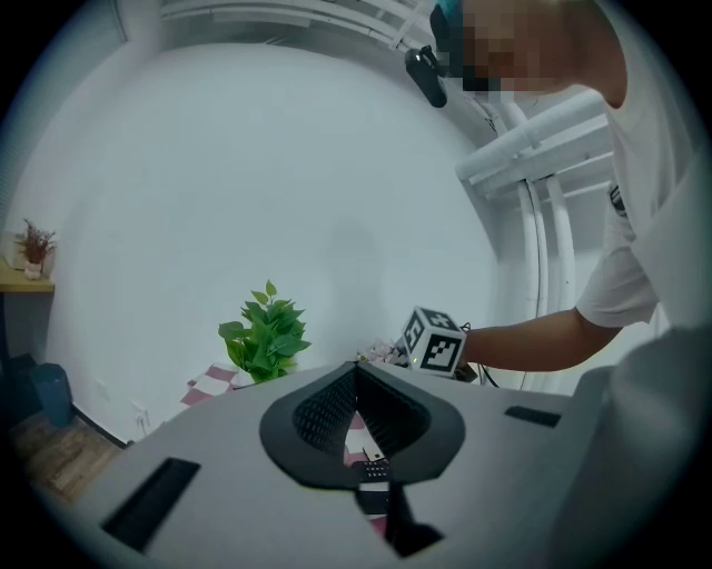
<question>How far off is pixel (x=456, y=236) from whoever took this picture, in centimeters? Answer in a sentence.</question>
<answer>Pixel (x=456, y=236) lies at roughly 84.0 centimeters from the camera.</answer>
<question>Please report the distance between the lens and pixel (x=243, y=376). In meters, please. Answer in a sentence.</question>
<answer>From the viewpoint of this photo, pixel (x=243, y=376) is 0.316 meters away.</answer>
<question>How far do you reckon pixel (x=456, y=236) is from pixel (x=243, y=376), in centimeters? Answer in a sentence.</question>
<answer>Pixel (x=243, y=376) lies at a distance from pixel (x=456, y=236) of about 109.0 centimeters.</answer>
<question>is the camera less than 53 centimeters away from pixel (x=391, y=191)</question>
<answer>No</answer>
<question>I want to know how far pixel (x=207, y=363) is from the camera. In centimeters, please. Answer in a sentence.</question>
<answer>From the viewpoint of this photo, pixel (x=207, y=363) is 41.4 centimeters away.</answer>
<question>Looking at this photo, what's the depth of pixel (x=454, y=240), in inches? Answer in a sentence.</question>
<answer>The range from the camera to pixel (x=454, y=240) is 32.6 inches.</answer>
